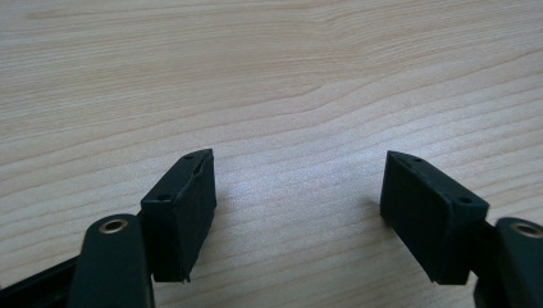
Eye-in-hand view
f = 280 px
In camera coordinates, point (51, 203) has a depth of 10.8 cm.
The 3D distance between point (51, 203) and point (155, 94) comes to 6.3 cm.
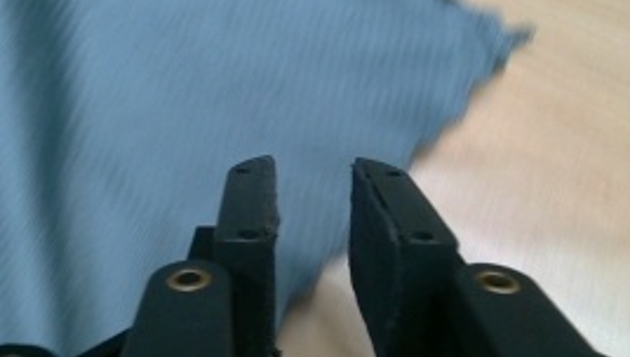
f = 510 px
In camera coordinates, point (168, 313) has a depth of 6.2 cm.
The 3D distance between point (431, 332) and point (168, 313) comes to 3.9 cm.
